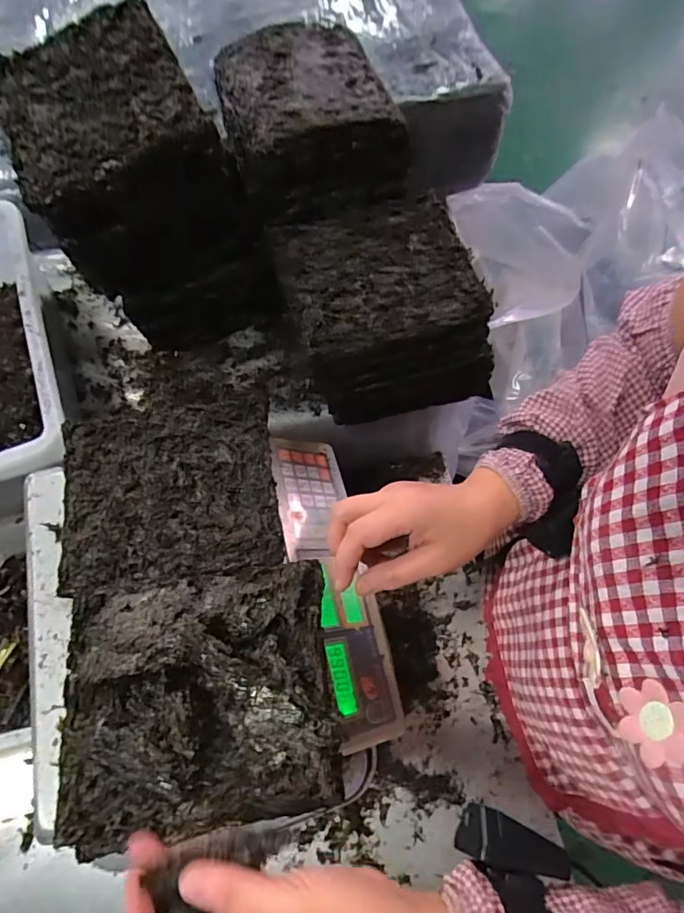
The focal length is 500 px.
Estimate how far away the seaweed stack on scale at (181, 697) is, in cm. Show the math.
Opposite edges: (188, 581), (188, 837)
Real size: about 19.1 cm
Size in the image = 837 - 581 = 256 px
Distance = focal length * real size / size in the image = 500 * 19.1 / 256 = 37.3 cm
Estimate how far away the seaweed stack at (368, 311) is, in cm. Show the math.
Opposite edges: (360, 207), (410, 412)
Real size: about 24.9 cm
Size in the image = sqrt((410 - 360)^2 + (412 - 207)^2) = 211 px
Distance = focal length * real size / size in the image = 500 * 24.9 / 211 = 59.0 cm
